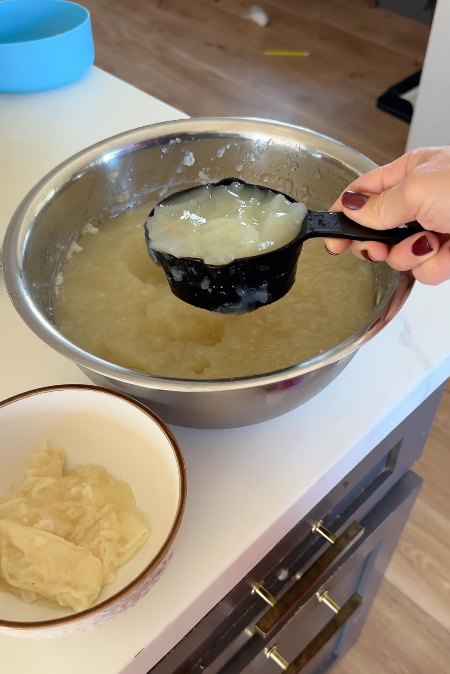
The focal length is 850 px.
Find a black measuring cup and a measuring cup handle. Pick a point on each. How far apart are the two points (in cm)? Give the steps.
Black measuring cup: at (258, 269), depth ~ 47.9 cm
Measuring cup handle: at (355, 230), depth ~ 47.7 cm
Gap in the image plane ~ 5.8 cm
Depth gap = 47.9 - 47.7 = 0.2 cm
Total distance = sqrt(gap in the image plane**2 + depth gap**2) = sqrt(5.8**2 + 0.2**2) = 5.8 cm
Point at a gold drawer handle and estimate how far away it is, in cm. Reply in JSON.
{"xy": [305, 577], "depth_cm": 55.5}
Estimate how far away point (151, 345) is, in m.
0.52
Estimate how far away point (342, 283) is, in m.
0.56
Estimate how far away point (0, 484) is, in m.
0.47
